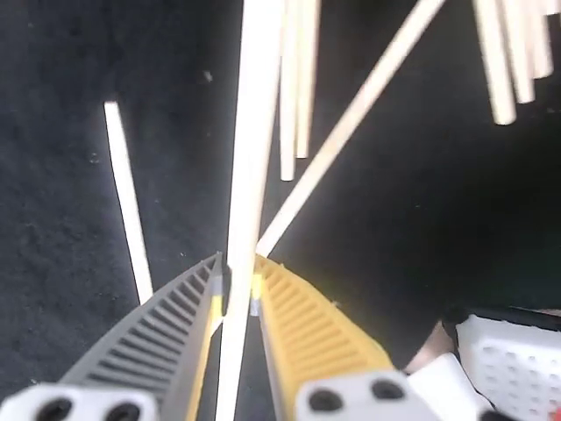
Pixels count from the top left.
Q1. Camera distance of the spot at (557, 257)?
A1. Its depth is about 17.0 cm.

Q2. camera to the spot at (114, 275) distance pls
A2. 18.0 cm from the camera.

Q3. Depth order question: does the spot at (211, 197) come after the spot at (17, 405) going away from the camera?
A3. yes

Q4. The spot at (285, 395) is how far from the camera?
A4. It's roughly 8.1 cm from the lens.

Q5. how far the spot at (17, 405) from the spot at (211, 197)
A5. 10.5 cm or so.

